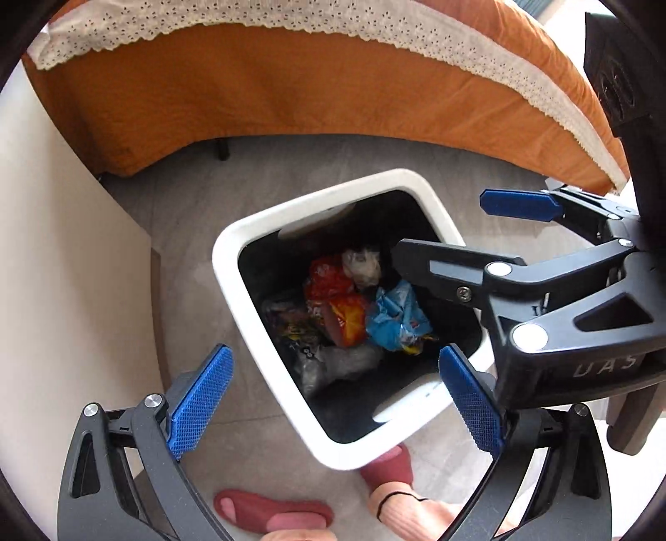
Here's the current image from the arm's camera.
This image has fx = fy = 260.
the whitish wad grip opening:
2.0 inches
distant one of the white trash bin, the whitish wad:
The whitish wad
